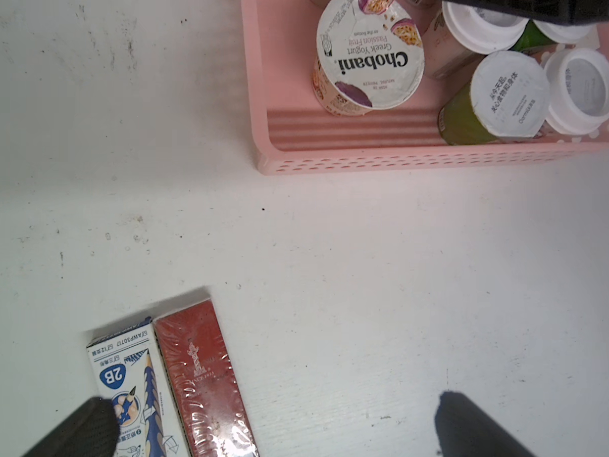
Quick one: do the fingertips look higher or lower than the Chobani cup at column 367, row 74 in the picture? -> Lower
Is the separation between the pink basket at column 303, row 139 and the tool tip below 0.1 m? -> No
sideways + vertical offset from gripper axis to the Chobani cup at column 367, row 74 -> Right by 0.070 m, then up by 0.062 m
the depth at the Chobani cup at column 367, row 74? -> 0.269 m
